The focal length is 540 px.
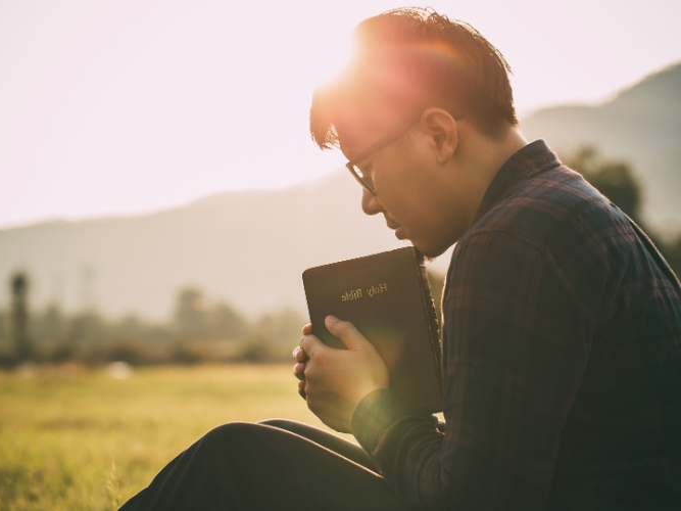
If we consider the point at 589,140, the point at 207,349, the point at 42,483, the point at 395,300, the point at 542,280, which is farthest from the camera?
the point at 207,349

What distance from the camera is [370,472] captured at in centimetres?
165

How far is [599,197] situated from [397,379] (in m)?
0.81

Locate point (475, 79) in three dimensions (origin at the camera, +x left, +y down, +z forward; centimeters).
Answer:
(-41, -54, 167)

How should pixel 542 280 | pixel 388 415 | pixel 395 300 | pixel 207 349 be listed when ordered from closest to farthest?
pixel 542 280, pixel 388 415, pixel 395 300, pixel 207 349

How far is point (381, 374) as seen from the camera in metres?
1.64

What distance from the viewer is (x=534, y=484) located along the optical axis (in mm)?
1188

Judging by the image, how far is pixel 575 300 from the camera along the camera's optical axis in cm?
120

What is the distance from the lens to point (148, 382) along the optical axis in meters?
23.3

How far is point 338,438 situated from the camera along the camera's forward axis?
6.98 feet

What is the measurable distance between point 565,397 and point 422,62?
1.06 m

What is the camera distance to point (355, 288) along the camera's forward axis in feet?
6.24

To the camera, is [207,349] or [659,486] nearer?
[659,486]

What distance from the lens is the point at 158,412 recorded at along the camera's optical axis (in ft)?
37.1

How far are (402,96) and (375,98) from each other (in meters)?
0.11

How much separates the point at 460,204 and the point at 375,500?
2.98 feet

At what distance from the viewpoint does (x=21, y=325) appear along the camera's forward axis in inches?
2293

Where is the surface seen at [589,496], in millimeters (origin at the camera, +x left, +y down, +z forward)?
(-582, 562, 1272)

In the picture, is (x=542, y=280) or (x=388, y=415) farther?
(x=388, y=415)

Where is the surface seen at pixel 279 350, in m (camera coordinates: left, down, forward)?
(6.46, 9.95, 56.59)

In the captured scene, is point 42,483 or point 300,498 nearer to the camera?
point 300,498

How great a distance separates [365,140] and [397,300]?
56 centimetres

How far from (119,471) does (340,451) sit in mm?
2714
